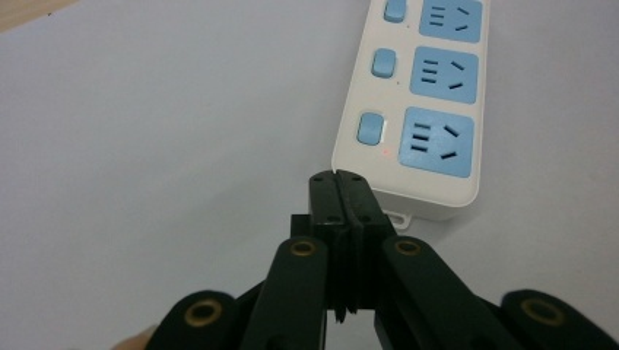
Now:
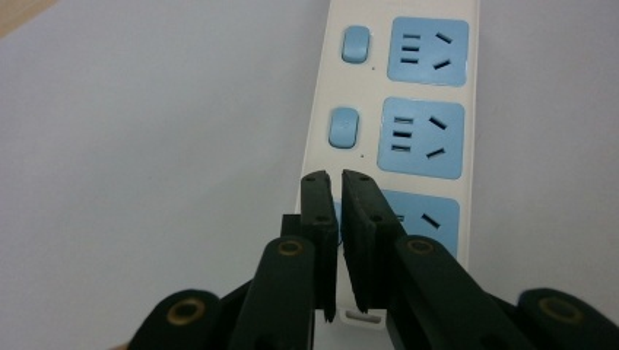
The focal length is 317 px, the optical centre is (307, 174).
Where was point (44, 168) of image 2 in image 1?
[115, 91]
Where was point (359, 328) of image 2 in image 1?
hidden
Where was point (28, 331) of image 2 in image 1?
[86, 217]
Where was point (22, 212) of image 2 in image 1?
[92, 123]
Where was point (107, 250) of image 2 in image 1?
[164, 157]
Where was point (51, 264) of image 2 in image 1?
[113, 165]
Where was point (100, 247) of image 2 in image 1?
[158, 154]
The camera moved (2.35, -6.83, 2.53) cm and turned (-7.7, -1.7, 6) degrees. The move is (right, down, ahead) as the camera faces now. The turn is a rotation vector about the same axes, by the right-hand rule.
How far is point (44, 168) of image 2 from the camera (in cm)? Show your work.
Same point in image 1: (115, 91)
Lens distortion: small
Corrected for the turn = (115, 91) rotated by (7.7, 1.7, -6) degrees = (110, 67)
Parallax in y = 67 - 168 = -101 px
Pixels from centre = 67 - 174 = -107 px
Depth = (focal length * move down - pixels from centre * move ahead) / parallax = (317 * (-6.83) - (-107) * 2.53) / (-101) = (-2165.11 - (-270.71)) / (-101) = -1894.4 / (-101) = 18.8 cm
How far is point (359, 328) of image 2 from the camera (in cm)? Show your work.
Same point in image 1: hidden, so can't triangulate
Depth ≈ 14.7 cm
